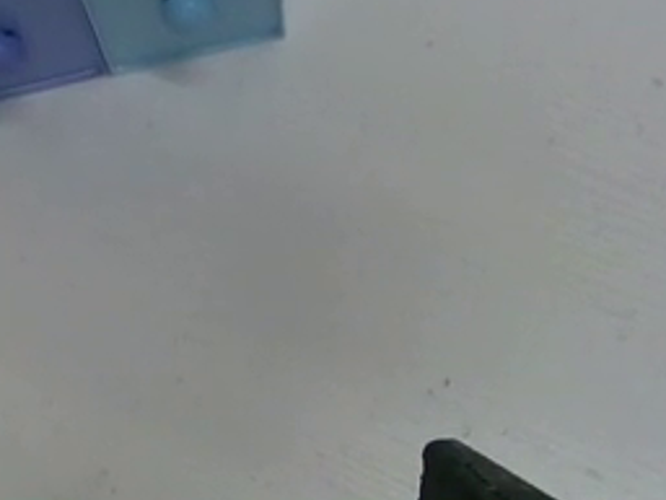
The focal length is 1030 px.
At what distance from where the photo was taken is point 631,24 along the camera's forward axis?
0.42 meters

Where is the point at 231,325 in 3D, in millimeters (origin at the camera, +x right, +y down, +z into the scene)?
(-38, 28, 377)

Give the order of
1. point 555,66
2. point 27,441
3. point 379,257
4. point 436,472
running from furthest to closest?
1. point 555,66
2. point 379,257
3. point 27,441
4. point 436,472

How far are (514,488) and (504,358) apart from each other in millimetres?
253

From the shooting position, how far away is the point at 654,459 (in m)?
0.36

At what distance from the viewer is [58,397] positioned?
0.37 meters

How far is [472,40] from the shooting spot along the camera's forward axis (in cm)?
42.4

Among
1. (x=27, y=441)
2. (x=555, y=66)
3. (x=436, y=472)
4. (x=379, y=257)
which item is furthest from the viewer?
(x=555, y=66)

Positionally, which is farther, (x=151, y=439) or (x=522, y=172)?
(x=522, y=172)

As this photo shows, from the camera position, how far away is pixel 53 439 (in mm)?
360

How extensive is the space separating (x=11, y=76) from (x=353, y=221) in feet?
0.49

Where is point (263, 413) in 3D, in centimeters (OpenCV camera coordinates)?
(-2.5, 5.9, 36.4)

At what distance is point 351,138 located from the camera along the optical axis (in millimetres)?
407

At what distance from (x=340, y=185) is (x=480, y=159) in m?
0.05

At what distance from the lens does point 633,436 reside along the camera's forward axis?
1.187ft

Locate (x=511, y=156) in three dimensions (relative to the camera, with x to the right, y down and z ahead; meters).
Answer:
(0.065, -0.034, 0.403)

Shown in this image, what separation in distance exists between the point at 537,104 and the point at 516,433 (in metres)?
0.13

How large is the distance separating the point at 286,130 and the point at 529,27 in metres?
0.10

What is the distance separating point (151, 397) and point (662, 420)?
17.7cm

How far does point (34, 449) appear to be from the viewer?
0.36 metres

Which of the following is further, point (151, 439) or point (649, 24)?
point (649, 24)

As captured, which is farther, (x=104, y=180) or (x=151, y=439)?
(x=104, y=180)

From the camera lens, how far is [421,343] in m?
0.37
